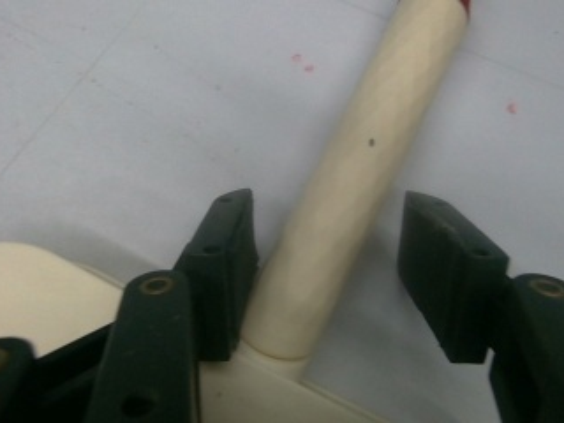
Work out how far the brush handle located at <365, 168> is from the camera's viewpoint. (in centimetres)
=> 11 cm.
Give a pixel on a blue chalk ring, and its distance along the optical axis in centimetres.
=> No blue chalk ring in view.
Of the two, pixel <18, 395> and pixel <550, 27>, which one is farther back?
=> Pixel <550, 27>.
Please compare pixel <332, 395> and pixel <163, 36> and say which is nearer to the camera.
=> Pixel <332, 395>.
